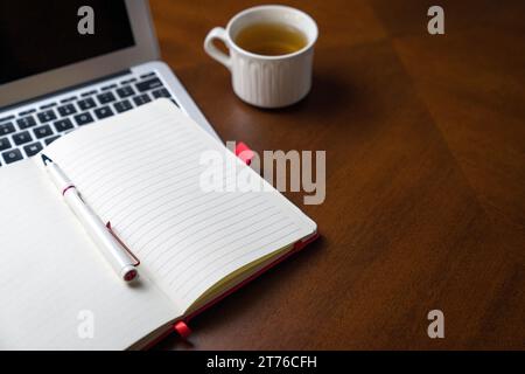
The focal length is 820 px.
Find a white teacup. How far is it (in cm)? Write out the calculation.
Pixel: (264, 68)
Edges: (228, 23), (306, 94)
Size in pixels = √((306 − 228)² + (94 − 23)²) = 105 px
Real size ≈ 9.5 cm
Distance from the camera = focal length × real size / size in pixels = 820 × 9.5 / 105 = 74.2 cm
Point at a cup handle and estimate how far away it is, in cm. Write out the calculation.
Pixel: (215, 49)
Edges: (212, 29), (229, 69)
Size in pixels = √((229 − 212)² + (69 − 29)²) = 43 px
Real size ≈ 4.0 cm
Distance from the camera = focal length × real size / size in pixels = 820 × 4.0 / 43 = 76.3 cm
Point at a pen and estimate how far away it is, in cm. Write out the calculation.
Pixel: (93, 224)
Edges: (42, 154), (134, 278)
Size in pixels = √((134 − 42)² + (278 − 154)²) = 154 px
Real size ≈ 12.1 cm
Distance from the camera = focal length × real size / size in pixels = 820 × 12.1 / 154 = 64.4 cm
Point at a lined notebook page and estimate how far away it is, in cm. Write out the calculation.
Pixel: (174, 198)
Edges: (74, 132), (267, 254)
Size in pixels = √((267 − 74)² + (254 − 132)²) = 228 px
Real size ≈ 18.6 cm
Distance from the camera = focal length × real size / size in pixels = 820 × 18.6 / 228 = 66.9 cm
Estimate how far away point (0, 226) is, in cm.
66.6
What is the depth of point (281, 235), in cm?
65.4
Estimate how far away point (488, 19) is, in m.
0.87
